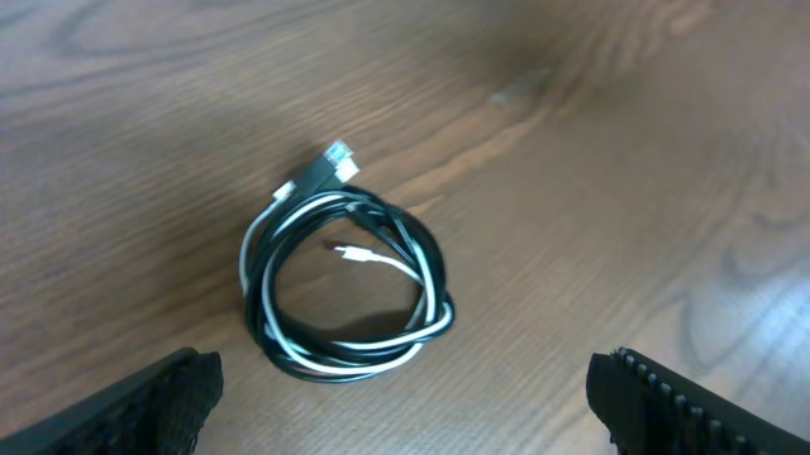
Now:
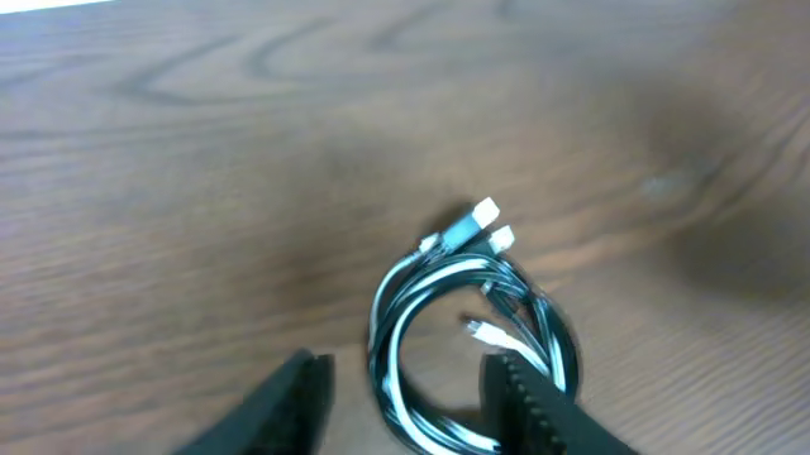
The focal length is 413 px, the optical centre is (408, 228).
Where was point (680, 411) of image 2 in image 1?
[546, 284]
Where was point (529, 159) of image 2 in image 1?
[382, 95]
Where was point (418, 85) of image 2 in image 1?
[256, 39]
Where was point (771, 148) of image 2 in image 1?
[589, 49]
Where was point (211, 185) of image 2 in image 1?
[45, 184]
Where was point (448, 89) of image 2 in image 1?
[289, 38]
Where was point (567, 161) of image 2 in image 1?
[418, 90]
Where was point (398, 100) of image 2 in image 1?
[238, 58]
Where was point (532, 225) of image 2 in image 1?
[396, 154]
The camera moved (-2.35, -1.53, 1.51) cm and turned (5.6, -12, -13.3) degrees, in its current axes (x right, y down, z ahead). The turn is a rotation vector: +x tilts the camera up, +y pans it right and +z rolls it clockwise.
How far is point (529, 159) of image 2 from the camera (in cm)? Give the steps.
In image 1: (382, 95)
Lens distortion: small
With the camera's turn undone = (382, 95) rotated by (-5.6, 12, 13.3) degrees = (494, 144)
Shift in x = 494 − 529 = -35 px
Pixels from centre = 494 − 408 = 86 px
Depth = (focal length × move right − pixels from centre × move ahead) / shift = (413 × (-2.35) − 86 × 1.51) / (-35) = (-970.55 − 129.86) / (-35) = -1100.41 / (-35) = 31.4 cm
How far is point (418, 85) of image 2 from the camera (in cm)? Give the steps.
In image 1: (256, 39)
Lens distortion: small
With the camera's turn undone = (256, 39) rotated by (-5.6, 12, 13.3) degrees = (390, 75)
Shift in x = 390 − 418 = -28 px
Pixels from centre = 390 − 408 = -18 px
Depth = (focal length × move right − pixels from centre × move ahead) / shift = (413 × (-2.35) − (-18) × 1.51) / (-28) = (-970.55 − (-27.18)) / (-28) = -943.37 / (-28) = 33.7 cm
